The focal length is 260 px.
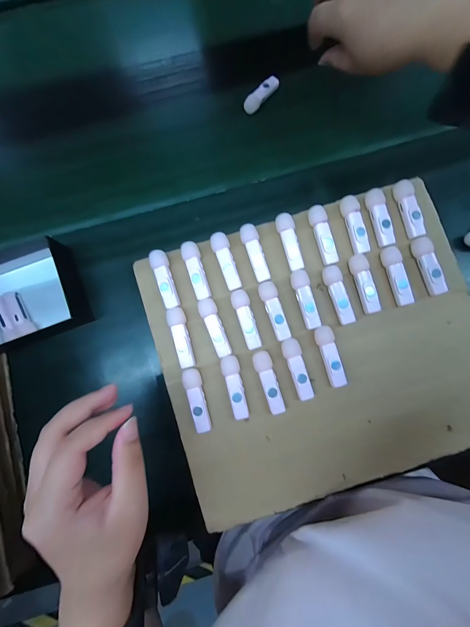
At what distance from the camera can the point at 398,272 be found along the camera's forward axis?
284 millimetres

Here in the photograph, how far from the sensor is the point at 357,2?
221mm

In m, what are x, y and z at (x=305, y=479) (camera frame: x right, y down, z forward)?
(0.073, 0.171, 0.271)

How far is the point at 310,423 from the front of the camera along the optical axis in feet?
0.925

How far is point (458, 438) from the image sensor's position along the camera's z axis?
275 millimetres

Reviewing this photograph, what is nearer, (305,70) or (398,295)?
(398,295)

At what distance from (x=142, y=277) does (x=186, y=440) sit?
18.4cm

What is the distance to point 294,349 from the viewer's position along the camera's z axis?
275mm

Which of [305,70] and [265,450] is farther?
[305,70]

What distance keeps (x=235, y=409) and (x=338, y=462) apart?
123 mm

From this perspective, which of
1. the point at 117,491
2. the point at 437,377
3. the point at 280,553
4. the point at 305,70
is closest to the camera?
the point at 117,491

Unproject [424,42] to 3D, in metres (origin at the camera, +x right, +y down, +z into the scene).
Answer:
(0.147, -0.209, 0.203)

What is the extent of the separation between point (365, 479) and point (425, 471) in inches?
7.51

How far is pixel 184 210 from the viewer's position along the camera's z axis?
0.364 meters

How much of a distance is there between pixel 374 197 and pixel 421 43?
0.393 feet

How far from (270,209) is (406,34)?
195 millimetres

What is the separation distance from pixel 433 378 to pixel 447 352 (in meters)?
0.032

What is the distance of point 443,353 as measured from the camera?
0.288 m

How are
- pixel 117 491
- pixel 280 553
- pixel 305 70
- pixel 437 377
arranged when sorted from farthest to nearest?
pixel 305 70 → pixel 437 377 → pixel 280 553 → pixel 117 491

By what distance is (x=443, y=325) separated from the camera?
0.291m

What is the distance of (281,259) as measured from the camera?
301mm

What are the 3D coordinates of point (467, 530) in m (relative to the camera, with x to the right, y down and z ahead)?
(0.152, 0.141, 0.171)
